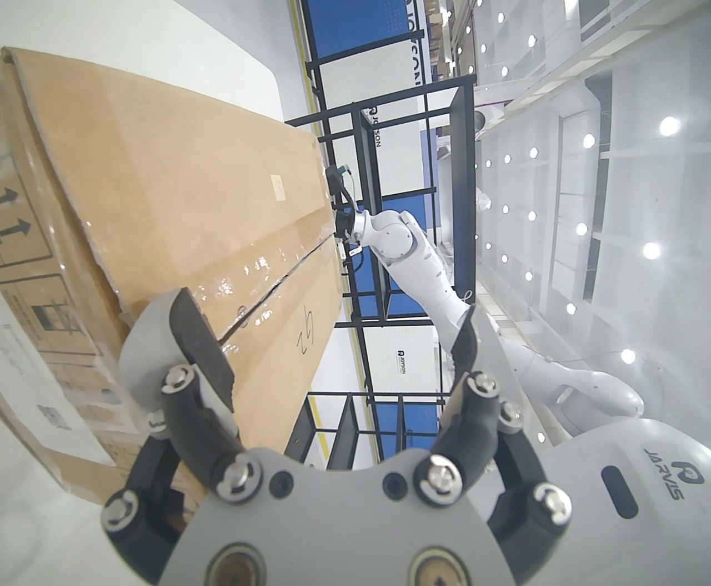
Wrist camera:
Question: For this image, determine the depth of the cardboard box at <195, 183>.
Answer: Approximately 12.7 cm.

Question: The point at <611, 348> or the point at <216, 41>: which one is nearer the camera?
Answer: It looks like the point at <216, 41> is nearer.

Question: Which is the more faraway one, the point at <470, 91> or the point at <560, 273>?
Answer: The point at <560, 273> lies farther out.

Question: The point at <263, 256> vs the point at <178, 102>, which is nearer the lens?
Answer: The nearer one is the point at <178, 102>.

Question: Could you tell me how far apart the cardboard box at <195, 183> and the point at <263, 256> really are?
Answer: About 6.5 cm apart.

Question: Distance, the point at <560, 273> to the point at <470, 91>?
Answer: I'd say 530.0 cm.

